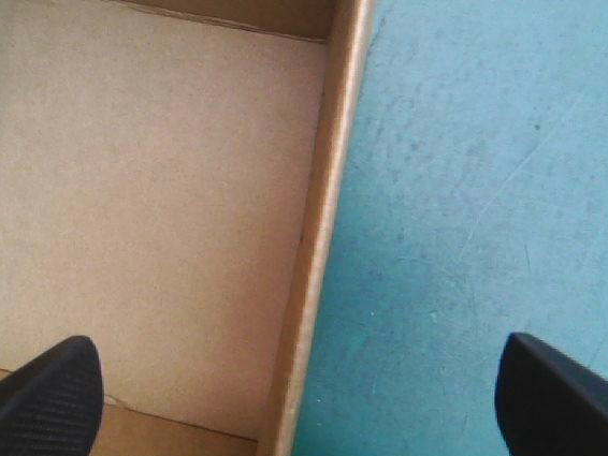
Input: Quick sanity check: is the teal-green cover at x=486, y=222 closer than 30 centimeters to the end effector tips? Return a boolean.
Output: true
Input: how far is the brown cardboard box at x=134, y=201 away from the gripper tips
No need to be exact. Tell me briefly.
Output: Estimated at 15 centimeters.
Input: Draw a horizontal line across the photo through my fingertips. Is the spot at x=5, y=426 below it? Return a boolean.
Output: True.
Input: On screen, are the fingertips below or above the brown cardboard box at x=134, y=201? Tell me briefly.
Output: In the photo, the fingertips are below the brown cardboard box at x=134, y=201.
